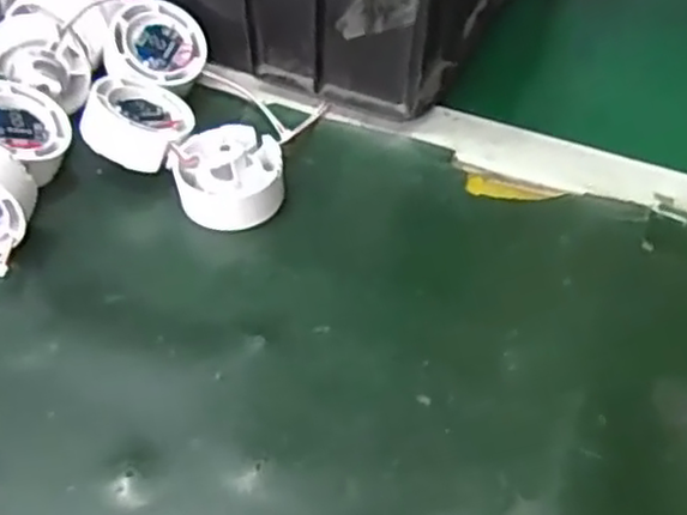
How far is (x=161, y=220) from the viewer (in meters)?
0.42

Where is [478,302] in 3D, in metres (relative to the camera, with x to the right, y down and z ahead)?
(0.065, 0.022, 0.394)

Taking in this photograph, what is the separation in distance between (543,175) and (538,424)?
0.17 meters

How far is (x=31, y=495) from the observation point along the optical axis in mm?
316

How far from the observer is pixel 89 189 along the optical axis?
17.31 inches

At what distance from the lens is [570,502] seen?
0.31m

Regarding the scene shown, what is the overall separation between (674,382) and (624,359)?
23 millimetres

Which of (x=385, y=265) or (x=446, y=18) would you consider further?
(x=446, y=18)

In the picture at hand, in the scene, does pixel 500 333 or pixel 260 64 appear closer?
pixel 500 333

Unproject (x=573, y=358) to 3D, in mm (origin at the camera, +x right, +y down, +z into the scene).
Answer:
(104, 46, 368)

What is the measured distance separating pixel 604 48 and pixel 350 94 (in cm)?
35.8

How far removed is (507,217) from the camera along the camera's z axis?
1.426 ft

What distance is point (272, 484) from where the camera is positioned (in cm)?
32.2

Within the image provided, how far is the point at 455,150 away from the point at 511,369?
154 millimetres

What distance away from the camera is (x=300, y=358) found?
1.209ft

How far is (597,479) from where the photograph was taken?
0.32 metres

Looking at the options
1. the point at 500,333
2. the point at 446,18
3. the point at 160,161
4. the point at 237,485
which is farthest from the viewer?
the point at 446,18

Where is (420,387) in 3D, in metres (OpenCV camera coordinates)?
(0.034, 0.057, 0.358)

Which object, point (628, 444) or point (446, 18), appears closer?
point (628, 444)

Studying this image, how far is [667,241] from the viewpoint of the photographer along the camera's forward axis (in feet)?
1.36

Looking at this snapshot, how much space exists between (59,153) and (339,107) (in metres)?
0.16

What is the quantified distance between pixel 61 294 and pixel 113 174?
0.277 feet

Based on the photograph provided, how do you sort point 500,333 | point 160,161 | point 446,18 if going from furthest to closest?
point 446,18
point 160,161
point 500,333
